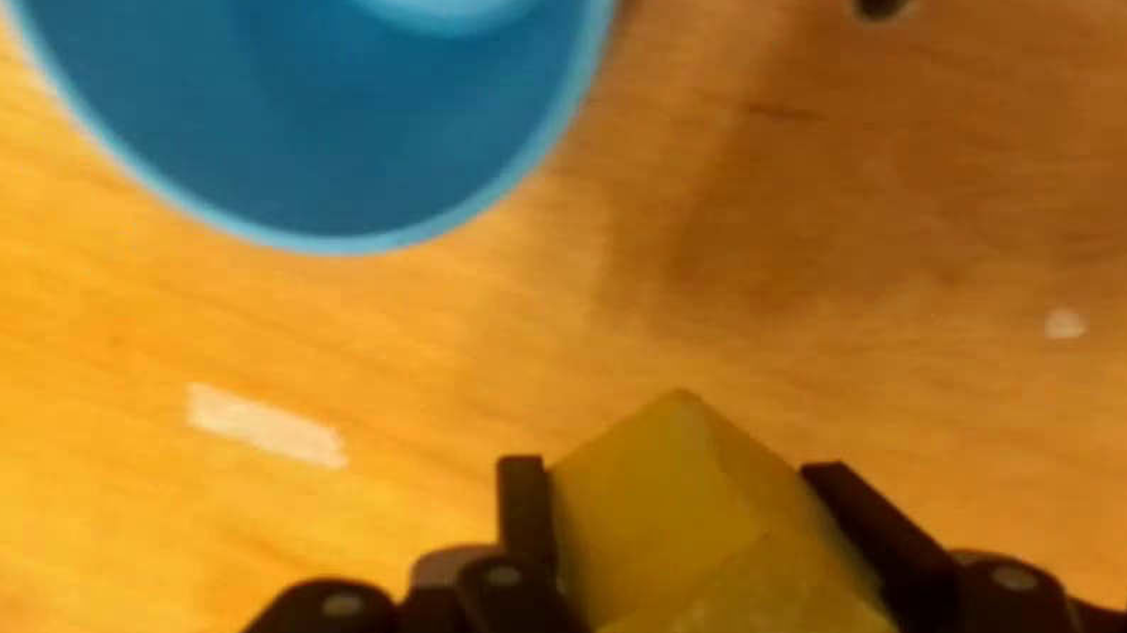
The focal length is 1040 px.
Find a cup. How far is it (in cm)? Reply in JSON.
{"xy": [330, 141], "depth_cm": 17.5}
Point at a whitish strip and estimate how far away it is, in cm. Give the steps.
Position in the image: (266, 429)
Edges: (185, 402), (347, 454)
Size in the image = sqrt((347 - 185)**2 + (454 - 402)**2) = 170 px
Actual size ~ 4.4 cm
Distance from the camera = focal length * actual size / size in the image = 1040 * 4.4 / 170 = 26.9 cm
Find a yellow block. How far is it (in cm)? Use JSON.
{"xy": [726, 565], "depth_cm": 12.6}
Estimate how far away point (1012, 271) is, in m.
0.209
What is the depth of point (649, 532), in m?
0.138
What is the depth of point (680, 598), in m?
0.126
